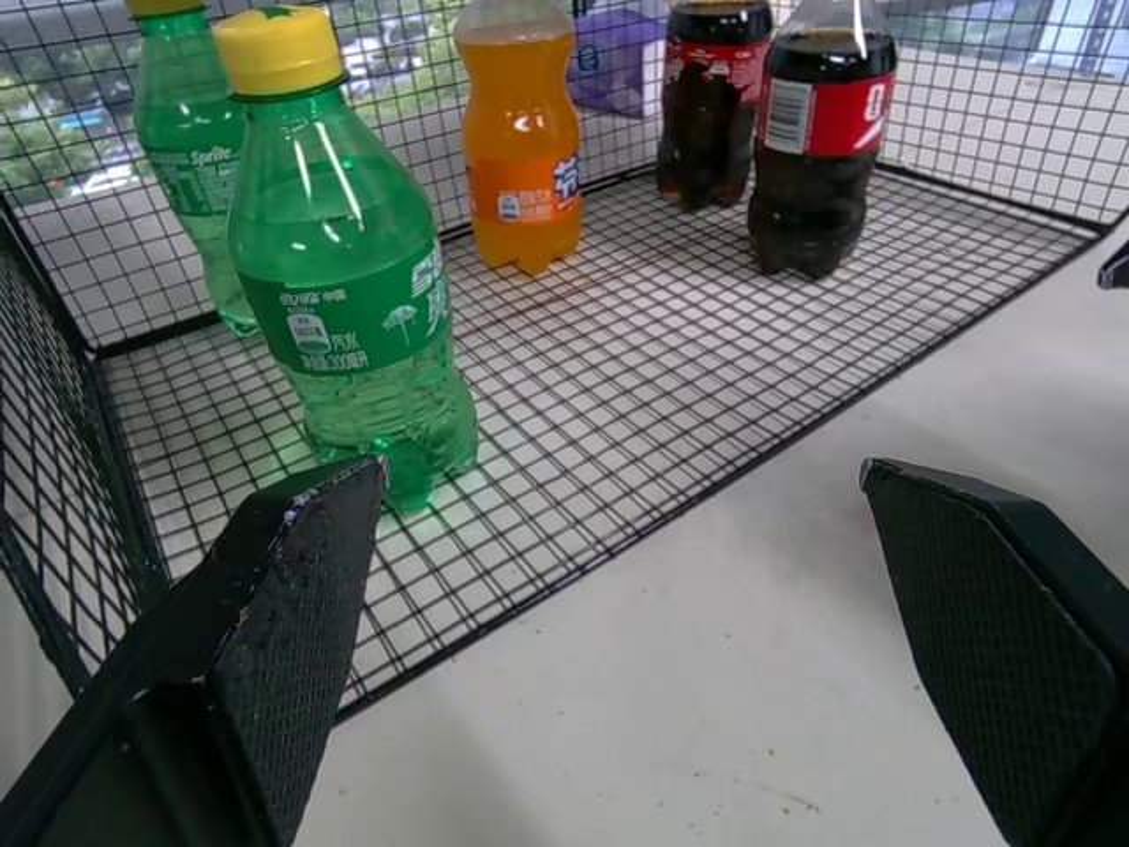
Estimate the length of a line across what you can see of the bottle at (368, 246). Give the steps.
Physical span ≈ 5.8 cm
Edges: (248, 292), (433, 222)
Span in pixels = sqrt((433 - 248)^2 + (292 - 222)^2) = 198 px
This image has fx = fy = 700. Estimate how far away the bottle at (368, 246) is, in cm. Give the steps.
Distance from the camera = focal length * physical span / span in pixels = 700 * 5.8 / 198 = 20.5 cm
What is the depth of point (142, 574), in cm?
24.3
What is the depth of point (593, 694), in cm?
19.8
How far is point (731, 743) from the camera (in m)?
0.184
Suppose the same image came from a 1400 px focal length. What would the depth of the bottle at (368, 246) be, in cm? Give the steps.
Distance from the camera = focal length * physical span / span in pixels = 1400 * 5.8 / 198 = 41.0 cm
